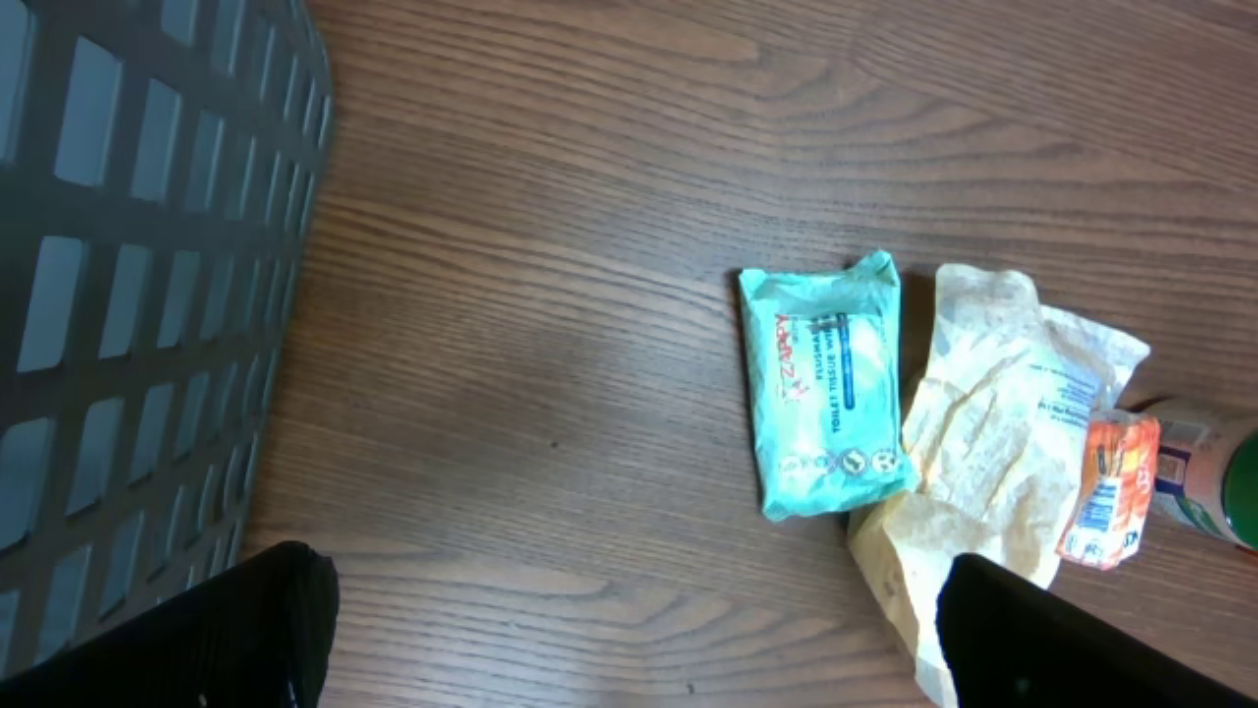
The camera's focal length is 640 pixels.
For a person standing opposite the camera and facing it, which side of the teal packet near column 818, row 315 is the orange packet near column 1097, row 543 on from their point of view, right or left?
Left.
If this photo were rotated 90 degrees clockwise, would the orange packet near column 1097, row 543 end up nearer the bottom or top?
Bottom.
Should a planner that only sees the right half of the picture be able to grasp the teal packet near column 818, row 315?
Yes.
A horizontal line sweeps up the photo from the bottom edge. Which of the orange packet near column 1097, row 543 or the teal packet near column 818, row 315 does it touch first?
The orange packet.
